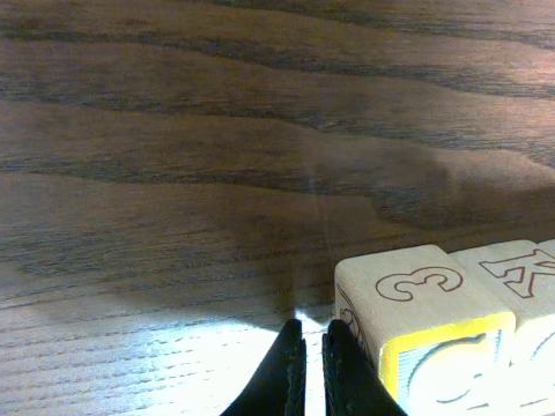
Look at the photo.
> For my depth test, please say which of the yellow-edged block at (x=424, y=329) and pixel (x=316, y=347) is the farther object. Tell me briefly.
Pixel (x=316, y=347).
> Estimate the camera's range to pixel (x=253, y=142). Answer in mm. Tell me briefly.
Somewhere near 82 mm.
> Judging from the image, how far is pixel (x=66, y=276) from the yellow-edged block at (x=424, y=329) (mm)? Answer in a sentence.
I'd say 77 mm.
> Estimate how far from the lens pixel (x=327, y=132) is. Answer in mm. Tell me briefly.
83 mm.
